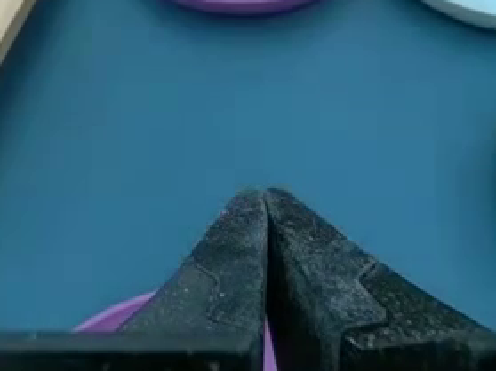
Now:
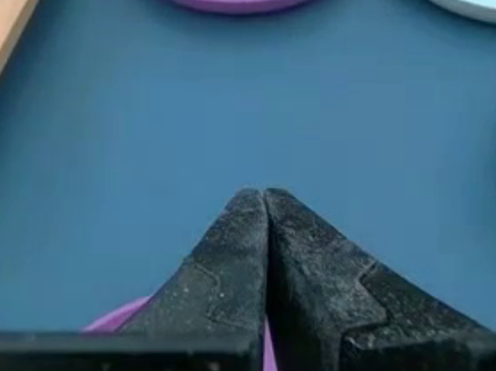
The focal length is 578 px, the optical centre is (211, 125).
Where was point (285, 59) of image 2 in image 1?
[283, 61]
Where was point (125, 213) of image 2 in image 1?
[120, 212]
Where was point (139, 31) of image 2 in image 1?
[138, 29]
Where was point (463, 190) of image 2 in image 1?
[458, 195]
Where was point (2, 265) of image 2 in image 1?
out of view
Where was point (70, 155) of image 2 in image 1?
[66, 152]
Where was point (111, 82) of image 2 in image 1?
[108, 80]
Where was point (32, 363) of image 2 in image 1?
on the gripper
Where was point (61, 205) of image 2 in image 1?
[56, 202]
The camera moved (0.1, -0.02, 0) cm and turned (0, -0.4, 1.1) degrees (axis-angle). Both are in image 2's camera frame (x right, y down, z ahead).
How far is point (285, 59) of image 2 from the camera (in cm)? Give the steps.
In image 1: (283, 61)
Lens distortion: small
Corrected for the turn = (283, 61) rotated by (0, 0.4, -1.1) degrees = (286, 60)
Parallax in x = 286 − 285 = 1 px, too small to triangulate
Depth ≈ 41.7 cm
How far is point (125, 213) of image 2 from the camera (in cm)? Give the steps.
In image 1: (120, 212)
Lens distortion: small
Corrected for the turn = (120, 212) rotated by (0, 0.4, -1.1) degrees = (126, 214)
Parallax in x = 126 − 125 = 1 px, too small to triangulate
Depth ≈ 33.3 cm
